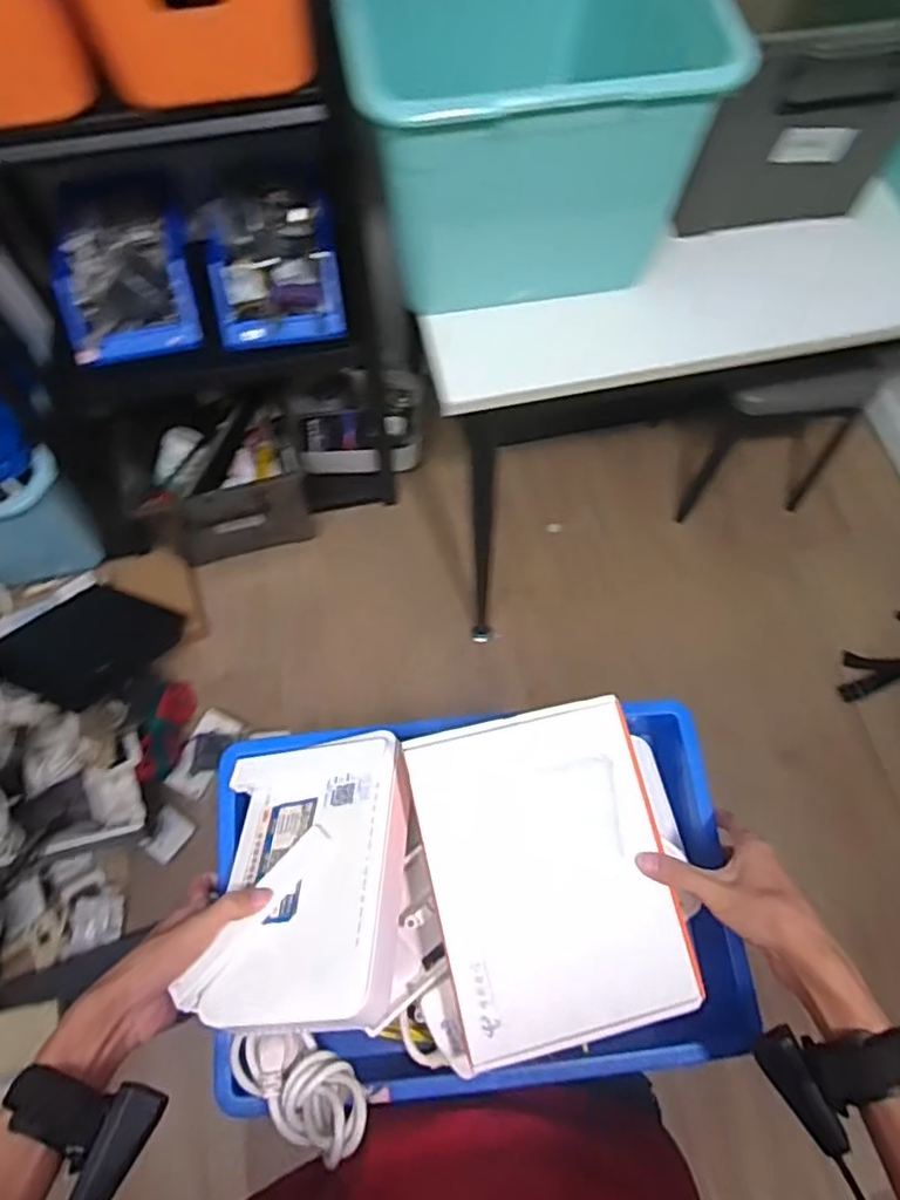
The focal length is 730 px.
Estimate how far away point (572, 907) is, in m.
0.533
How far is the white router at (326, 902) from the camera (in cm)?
57.5
